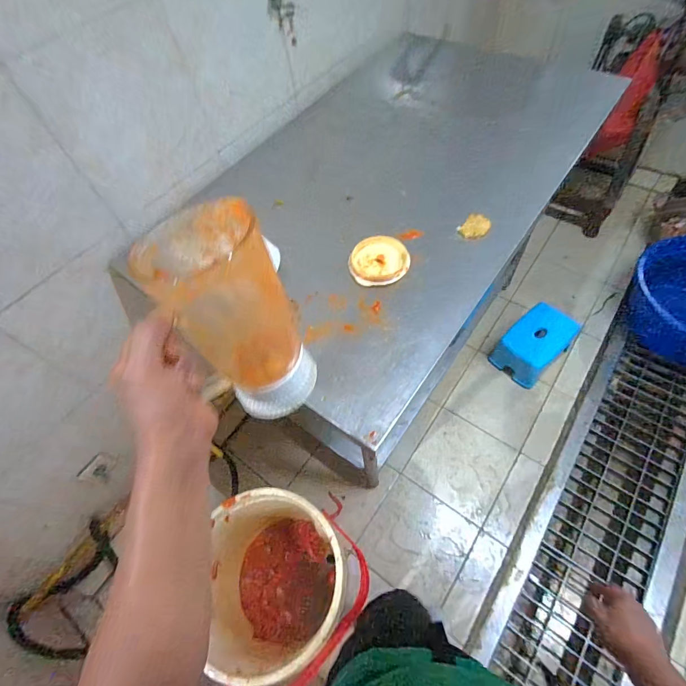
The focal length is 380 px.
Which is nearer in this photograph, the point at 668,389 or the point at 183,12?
the point at 183,12

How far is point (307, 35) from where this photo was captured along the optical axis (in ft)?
3.186

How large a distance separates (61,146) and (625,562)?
1853mm

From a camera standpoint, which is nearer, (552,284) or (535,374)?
(535,374)

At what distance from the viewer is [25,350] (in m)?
0.789

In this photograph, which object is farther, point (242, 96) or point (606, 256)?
point (606, 256)

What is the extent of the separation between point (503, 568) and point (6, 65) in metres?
1.667

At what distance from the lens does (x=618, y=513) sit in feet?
4.267

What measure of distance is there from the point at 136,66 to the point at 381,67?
2.612 feet

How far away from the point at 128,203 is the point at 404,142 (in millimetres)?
688

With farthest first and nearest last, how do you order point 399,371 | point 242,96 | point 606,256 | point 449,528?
point 606,256 → point 449,528 → point 242,96 → point 399,371

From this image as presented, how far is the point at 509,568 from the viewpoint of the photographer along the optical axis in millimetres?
1211

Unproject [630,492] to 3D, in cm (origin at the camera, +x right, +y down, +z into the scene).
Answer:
(101.1, 52.4, 131.7)

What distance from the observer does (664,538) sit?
121.5 cm

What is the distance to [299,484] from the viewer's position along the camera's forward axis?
54.20 inches

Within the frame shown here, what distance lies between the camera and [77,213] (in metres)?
0.757

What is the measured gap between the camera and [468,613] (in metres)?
1.146

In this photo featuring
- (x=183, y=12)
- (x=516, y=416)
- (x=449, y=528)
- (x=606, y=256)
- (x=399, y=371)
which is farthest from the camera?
(x=606, y=256)

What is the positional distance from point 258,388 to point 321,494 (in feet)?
3.446

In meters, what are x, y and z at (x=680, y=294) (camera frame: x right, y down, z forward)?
(1.296, -0.185, 1.441)

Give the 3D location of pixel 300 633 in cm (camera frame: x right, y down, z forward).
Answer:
(-11.7, 81.0, 104.6)

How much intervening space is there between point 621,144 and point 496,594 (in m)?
1.802

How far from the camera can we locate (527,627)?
45.75 inches
